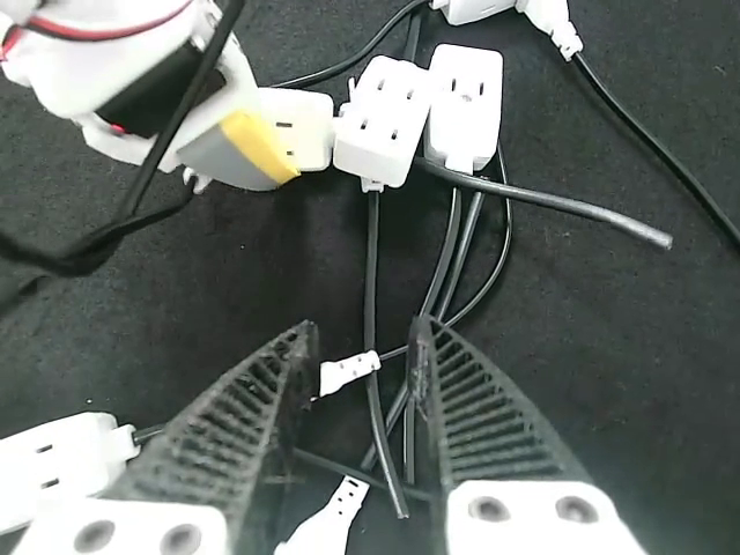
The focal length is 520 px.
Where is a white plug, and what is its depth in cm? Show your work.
Position in the image: (460, 138)
Edges: (460, 171), (468, 47)
Apparent size = sqrt((468 - 460)**2 + (171 - 47)**2) = 124 px
Real size ~ 5.4 cm
Depth = focal length * real size / apparent size = 520 * 5.4 / 124 = 22.6 cm
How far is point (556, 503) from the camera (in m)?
0.077
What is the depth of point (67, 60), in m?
0.128
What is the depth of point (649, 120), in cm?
23.9
